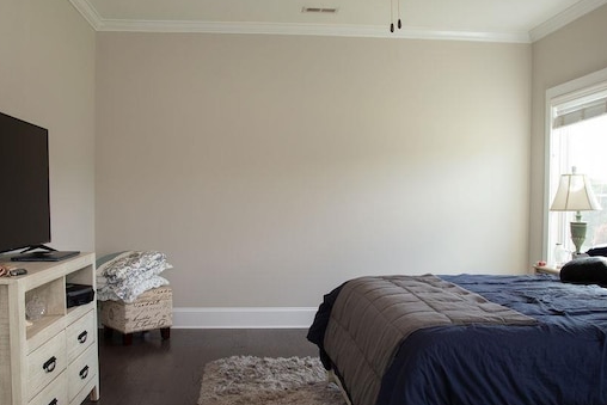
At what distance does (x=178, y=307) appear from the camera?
4.20m

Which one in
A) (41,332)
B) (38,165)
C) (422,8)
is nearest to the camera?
(41,332)

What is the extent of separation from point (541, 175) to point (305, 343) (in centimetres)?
263

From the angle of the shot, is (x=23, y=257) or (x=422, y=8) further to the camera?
(x=422, y=8)

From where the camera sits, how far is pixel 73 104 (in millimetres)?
3639

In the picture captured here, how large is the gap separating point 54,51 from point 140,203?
4.70 ft

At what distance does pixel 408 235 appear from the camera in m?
4.45

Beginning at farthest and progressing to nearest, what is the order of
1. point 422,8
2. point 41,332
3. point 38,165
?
point 422,8, point 38,165, point 41,332

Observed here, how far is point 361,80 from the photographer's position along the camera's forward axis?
14.4ft

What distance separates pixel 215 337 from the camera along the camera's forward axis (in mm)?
3906

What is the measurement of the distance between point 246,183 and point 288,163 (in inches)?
16.7

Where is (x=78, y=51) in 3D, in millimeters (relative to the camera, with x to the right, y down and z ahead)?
(-1818, -1213, 3750)

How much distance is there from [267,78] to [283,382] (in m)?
2.67

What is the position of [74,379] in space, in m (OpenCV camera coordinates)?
(-1.15, 0.89, 2.28)

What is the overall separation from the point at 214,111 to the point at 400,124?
1.72 meters

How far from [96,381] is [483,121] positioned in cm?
389

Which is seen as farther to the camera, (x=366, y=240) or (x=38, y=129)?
(x=366, y=240)

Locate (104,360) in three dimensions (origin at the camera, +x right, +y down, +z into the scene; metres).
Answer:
(-1.44, 1.14, 3.30)

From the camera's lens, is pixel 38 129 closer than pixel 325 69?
Yes

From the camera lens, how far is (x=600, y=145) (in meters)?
3.84

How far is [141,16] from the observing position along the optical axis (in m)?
4.05

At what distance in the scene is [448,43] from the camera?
4498 mm

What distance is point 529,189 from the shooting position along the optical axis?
4.58 meters
